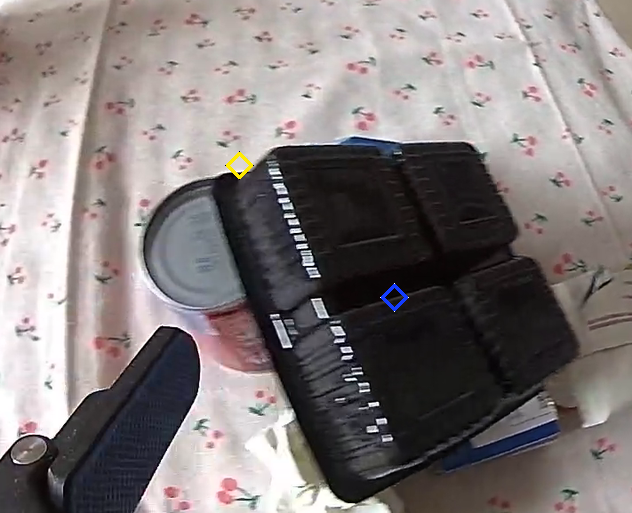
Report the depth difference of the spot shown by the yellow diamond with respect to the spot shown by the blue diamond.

13.8 centimeters

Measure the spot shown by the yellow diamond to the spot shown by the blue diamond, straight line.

16.5 centimeters

